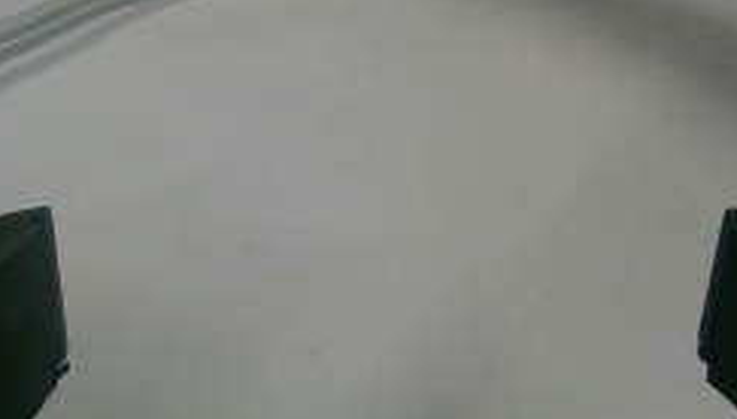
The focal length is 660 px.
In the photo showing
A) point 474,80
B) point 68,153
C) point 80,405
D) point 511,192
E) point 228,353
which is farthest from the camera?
point 474,80

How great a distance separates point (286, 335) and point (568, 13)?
0.280 meters

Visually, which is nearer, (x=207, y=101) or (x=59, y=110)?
(x=59, y=110)

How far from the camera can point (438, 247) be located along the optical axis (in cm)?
21.8

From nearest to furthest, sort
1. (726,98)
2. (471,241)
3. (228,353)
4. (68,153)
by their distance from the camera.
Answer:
1. (228,353)
2. (68,153)
3. (471,241)
4. (726,98)

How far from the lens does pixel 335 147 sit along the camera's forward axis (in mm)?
240

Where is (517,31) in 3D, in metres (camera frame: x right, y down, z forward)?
(0.077, -0.092, 0.344)

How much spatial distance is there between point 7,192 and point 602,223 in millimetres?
204

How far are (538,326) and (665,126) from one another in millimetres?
158

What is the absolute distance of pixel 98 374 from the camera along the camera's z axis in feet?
0.511

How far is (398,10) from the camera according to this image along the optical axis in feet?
1.074

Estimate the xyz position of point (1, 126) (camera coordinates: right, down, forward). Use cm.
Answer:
(-11.9, -2.7, 20.2)

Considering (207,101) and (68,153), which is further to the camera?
(207,101)

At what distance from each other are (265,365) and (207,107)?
0.106 metres

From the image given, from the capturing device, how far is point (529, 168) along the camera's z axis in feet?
0.863

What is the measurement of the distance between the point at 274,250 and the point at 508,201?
9.3 cm

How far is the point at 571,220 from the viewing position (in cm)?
24.8

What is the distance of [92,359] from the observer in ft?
0.517

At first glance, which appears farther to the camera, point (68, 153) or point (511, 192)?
point (511, 192)

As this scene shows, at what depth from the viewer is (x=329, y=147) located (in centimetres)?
23.9

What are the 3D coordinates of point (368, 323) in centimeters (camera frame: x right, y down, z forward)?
(0.0, 3.2, 18.9)

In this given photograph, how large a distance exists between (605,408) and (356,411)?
2.90 inches

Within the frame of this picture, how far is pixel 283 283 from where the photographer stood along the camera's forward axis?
0.624ft
